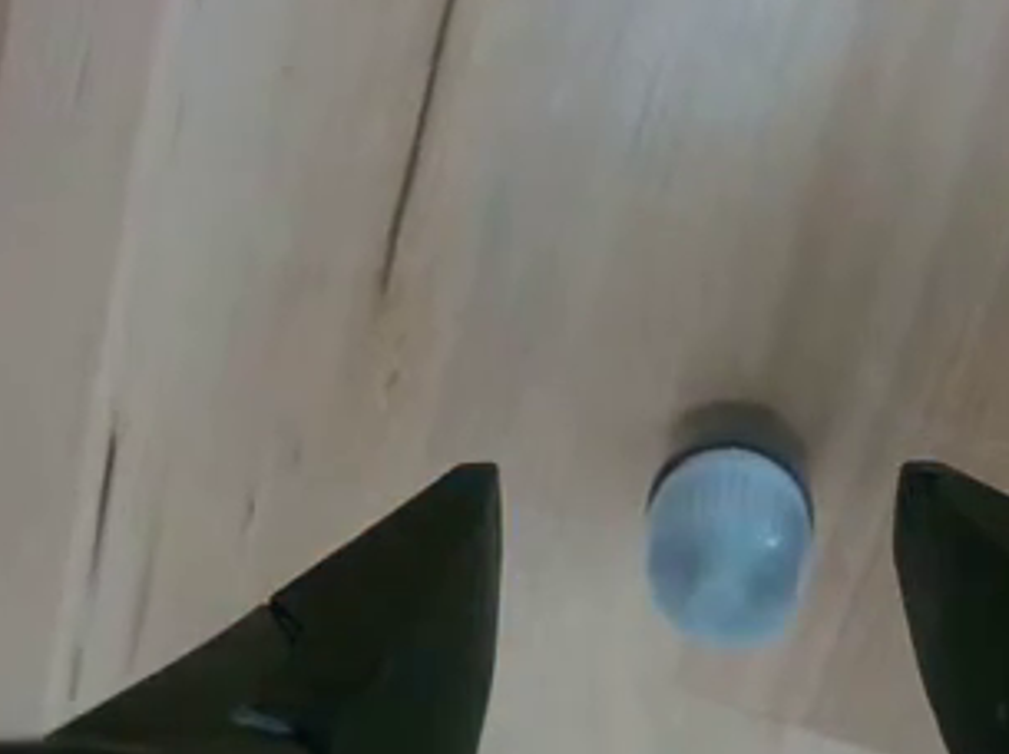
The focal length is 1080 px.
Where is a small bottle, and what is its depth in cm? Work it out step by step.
Location: (732, 524)
Endpoints: (650, 527), (812, 527)
Apparent size = 812 − 650 = 162 px
Actual size ≈ 1.6 cm
Depth = focal length × actual size ÷ apparent size = 1080 × 1.6 ÷ 162 = 10.7 cm
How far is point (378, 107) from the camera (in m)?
0.141
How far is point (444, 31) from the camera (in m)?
0.138
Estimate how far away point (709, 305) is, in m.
0.138
